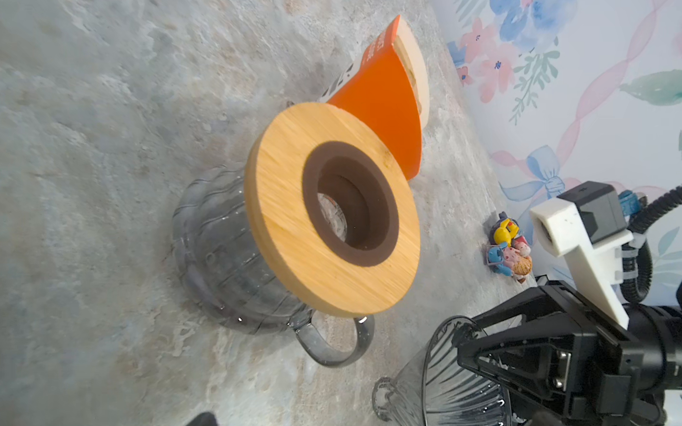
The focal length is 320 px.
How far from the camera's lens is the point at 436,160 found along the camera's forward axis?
0.456 meters

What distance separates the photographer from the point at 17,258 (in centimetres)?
16.7

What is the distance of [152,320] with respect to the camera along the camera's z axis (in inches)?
7.38

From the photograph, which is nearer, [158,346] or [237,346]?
[158,346]

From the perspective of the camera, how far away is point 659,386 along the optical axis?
0.190 metres

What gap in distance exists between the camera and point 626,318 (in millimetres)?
185

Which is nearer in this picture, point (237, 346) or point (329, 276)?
point (329, 276)

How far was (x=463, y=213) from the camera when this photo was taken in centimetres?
45.8

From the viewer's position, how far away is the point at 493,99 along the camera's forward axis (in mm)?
633

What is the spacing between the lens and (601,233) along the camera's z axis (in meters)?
0.189

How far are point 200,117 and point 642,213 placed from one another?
0.308 metres

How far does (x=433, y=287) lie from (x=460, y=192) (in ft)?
0.581

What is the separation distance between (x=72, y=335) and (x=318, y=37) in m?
0.328

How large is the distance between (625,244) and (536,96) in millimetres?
466

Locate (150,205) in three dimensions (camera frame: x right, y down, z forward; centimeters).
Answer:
(-11.3, -0.3, 20.9)

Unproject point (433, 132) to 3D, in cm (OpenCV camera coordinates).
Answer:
(14.0, -11.0, 47.7)

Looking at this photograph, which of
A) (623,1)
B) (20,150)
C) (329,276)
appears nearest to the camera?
(329,276)

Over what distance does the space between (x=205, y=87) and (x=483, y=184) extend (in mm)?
439

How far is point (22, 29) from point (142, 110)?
6.0 centimetres

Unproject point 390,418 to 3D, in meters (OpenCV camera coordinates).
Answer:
(0.041, 0.160, 0.250)

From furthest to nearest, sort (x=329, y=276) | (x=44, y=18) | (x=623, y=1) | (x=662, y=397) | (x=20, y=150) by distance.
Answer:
(x=623, y=1), (x=662, y=397), (x=44, y=18), (x=20, y=150), (x=329, y=276)

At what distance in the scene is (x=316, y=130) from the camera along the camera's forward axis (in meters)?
0.160

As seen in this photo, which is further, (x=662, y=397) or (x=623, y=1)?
(x=623, y=1)
